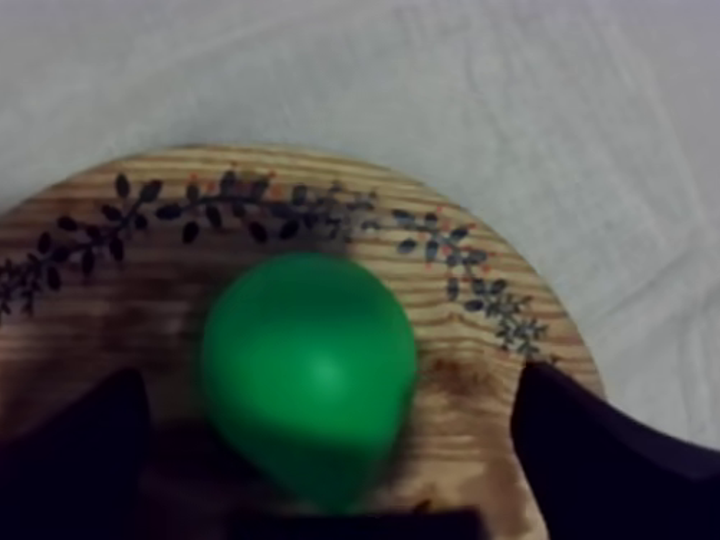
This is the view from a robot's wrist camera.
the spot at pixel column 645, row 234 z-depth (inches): 9.9
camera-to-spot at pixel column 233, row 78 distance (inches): 8.1
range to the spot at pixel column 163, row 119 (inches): 7.7
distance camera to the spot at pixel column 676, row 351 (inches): 9.9
